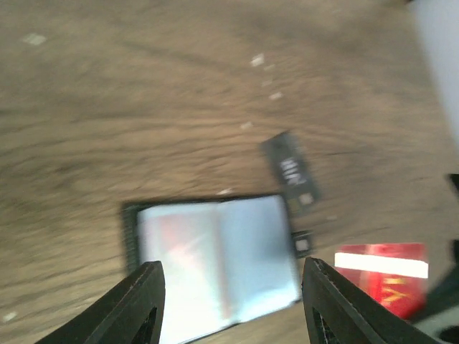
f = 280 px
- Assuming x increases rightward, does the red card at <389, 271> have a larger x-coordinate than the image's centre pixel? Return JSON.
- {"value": "yes"}
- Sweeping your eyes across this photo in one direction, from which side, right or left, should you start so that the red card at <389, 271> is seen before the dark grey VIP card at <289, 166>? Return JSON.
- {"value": "right"}
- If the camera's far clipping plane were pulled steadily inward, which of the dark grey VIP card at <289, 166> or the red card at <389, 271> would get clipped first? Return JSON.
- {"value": "the dark grey VIP card"}
